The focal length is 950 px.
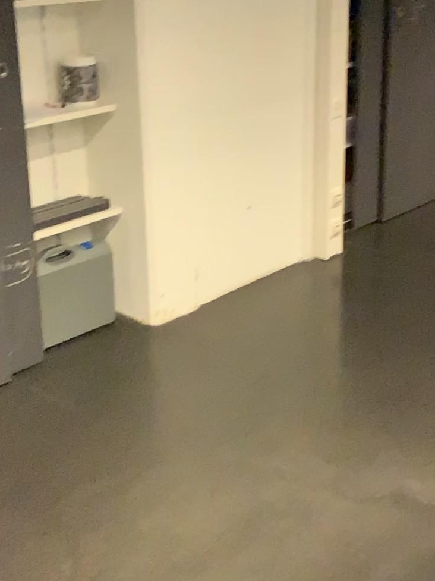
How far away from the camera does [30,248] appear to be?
10.7ft

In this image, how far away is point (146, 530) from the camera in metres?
2.50

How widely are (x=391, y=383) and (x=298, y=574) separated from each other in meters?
1.05

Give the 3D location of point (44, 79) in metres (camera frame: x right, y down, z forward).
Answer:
(-0.61, -0.73, 3.26)

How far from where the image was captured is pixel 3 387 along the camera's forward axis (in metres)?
3.25

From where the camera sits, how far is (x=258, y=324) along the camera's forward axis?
368 cm

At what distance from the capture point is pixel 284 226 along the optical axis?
13.8 feet

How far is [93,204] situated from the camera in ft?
11.8

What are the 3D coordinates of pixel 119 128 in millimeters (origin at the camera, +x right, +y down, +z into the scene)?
(-371, -613, 3557)

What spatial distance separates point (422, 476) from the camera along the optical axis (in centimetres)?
270

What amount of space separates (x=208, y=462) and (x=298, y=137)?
6.00 ft

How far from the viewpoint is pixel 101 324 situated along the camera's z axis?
3.71 metres

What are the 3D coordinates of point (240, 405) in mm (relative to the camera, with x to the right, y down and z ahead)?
(73, 368, 3110)

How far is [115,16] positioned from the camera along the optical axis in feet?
11.1
